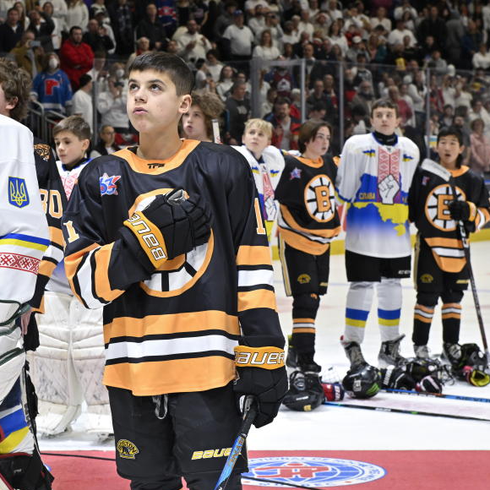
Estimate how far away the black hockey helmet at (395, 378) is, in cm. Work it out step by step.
Edge pixels: (379, 381), (415, 382)
Actual size ≈ 20.8 cm
Size in pixels = √((415 - 379)² + (382 - 381)²) = 36 px
Focal length ≈ 1010 px
Depth = focal length × actual size / size in pixels = 1010 × 20.8 / 36 = 583.6 cm
